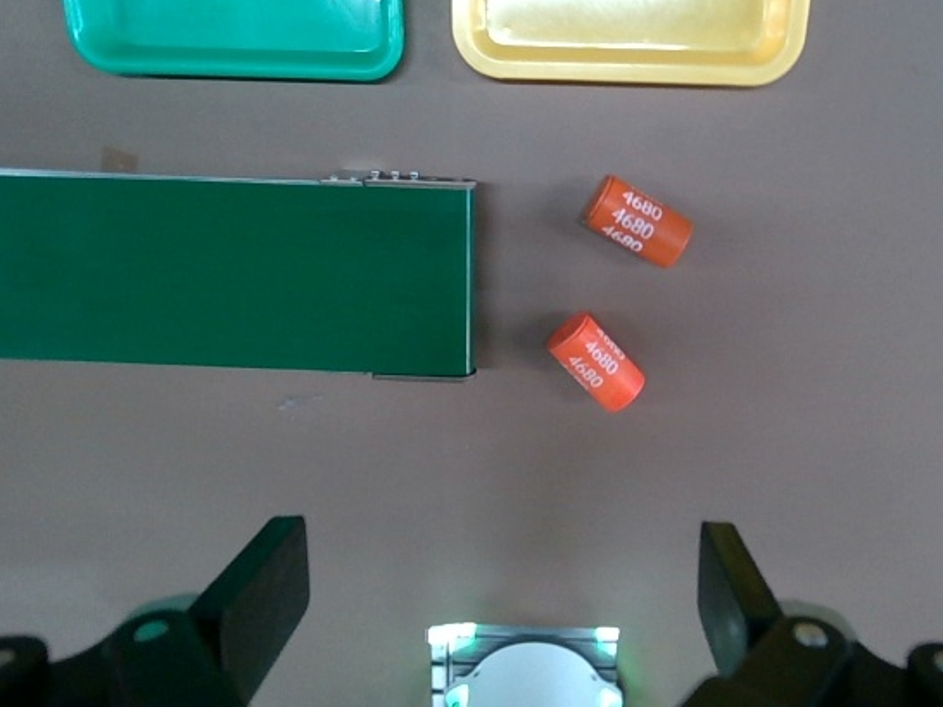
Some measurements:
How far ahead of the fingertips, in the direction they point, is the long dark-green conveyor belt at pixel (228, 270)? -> 356 mm.
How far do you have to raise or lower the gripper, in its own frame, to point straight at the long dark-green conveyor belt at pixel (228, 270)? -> 38 mm up.
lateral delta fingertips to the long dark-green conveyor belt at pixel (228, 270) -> 235 mm to the left.
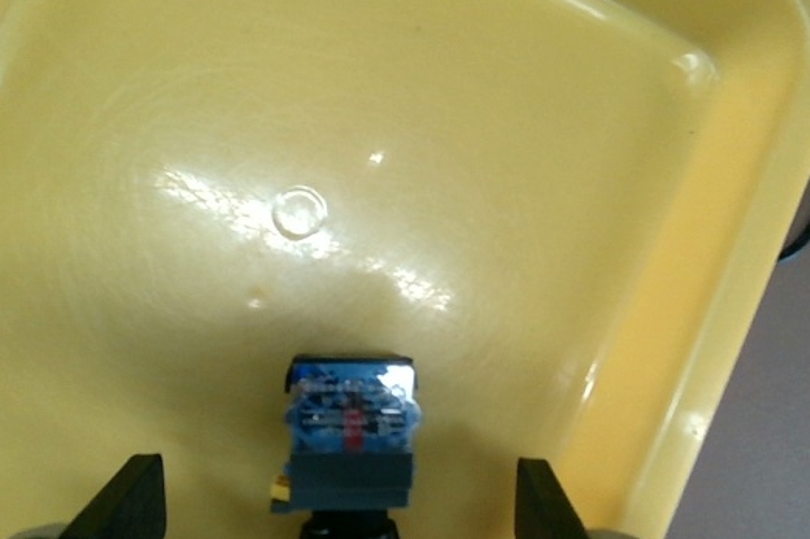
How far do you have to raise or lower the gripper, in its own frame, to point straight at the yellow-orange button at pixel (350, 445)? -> 9 mm up.
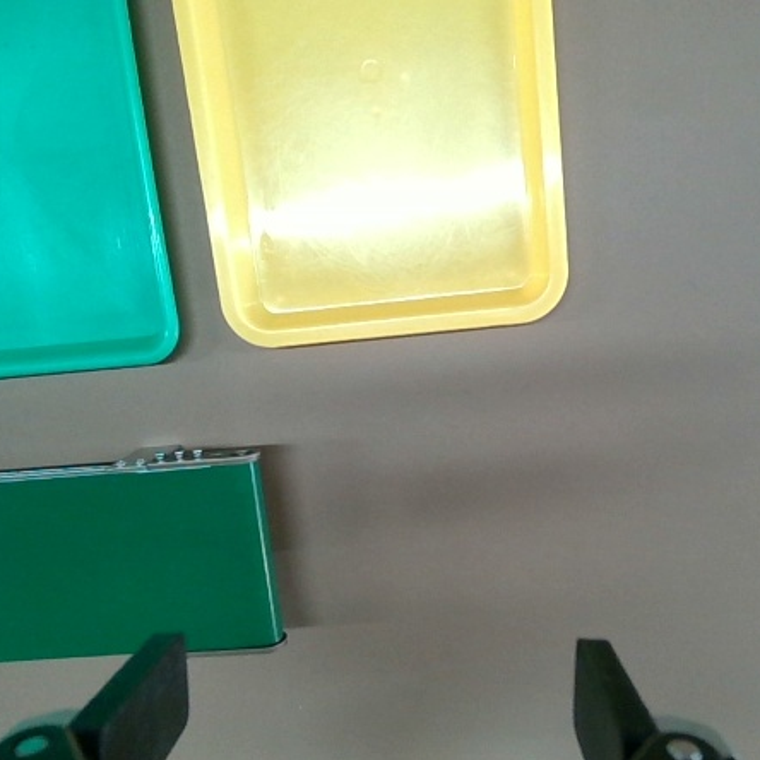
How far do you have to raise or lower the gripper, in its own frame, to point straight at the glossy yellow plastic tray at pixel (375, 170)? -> 206 mm up.
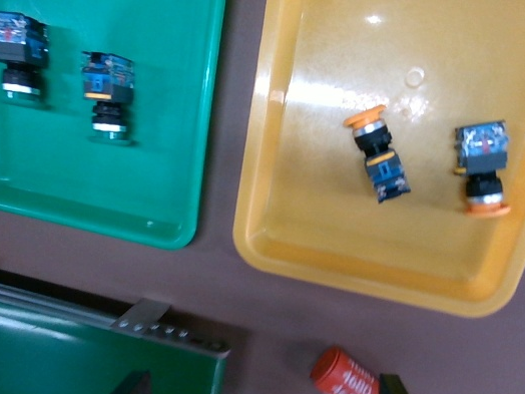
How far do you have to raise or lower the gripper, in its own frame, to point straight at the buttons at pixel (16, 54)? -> 207 mm up.
